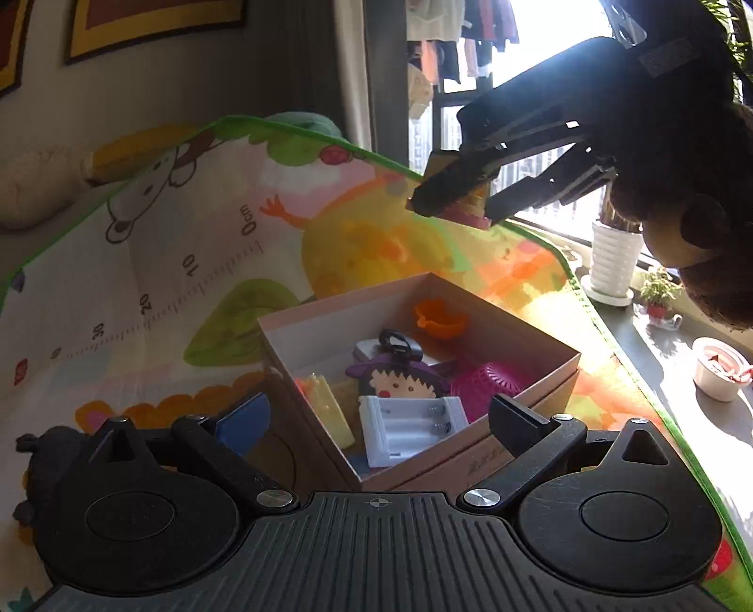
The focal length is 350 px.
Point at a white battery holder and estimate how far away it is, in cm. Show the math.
Position in the image: (410, 426)
Edges: (362, 434), (465, 416)
Size in the image = √((465 - 362)² + (434 - 416)²) = 105 px
True size ≈ 6.7 cm
Distance = focal length · true size / size in the image = 350 · 6.7 / 105 = 22.3 cm
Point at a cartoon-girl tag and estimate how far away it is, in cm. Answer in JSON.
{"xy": [400, 384], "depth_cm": 27.0}
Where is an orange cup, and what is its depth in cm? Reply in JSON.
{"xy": [440, 318], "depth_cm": 35.4}
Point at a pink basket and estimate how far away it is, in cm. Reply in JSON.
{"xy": [487, 384], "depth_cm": 25.3}
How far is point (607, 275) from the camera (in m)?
1.509
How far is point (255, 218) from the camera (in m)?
0.439
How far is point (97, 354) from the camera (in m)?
0.380
